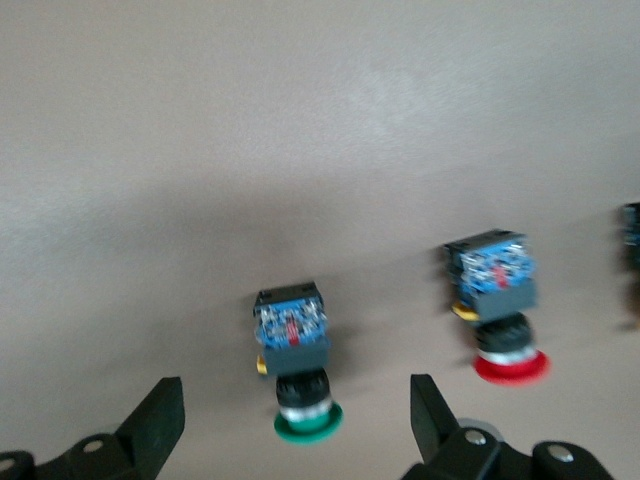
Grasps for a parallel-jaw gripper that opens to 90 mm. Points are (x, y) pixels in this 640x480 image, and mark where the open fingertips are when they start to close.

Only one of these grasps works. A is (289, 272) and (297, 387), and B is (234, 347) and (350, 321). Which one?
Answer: B

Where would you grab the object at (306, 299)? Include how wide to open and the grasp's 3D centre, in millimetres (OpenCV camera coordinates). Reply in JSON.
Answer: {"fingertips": [[243, 363], [349, 345]], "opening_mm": 60, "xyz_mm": [-14, 63, 216]}

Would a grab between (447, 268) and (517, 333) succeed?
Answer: No

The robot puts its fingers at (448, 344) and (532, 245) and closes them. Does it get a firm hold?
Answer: Yes

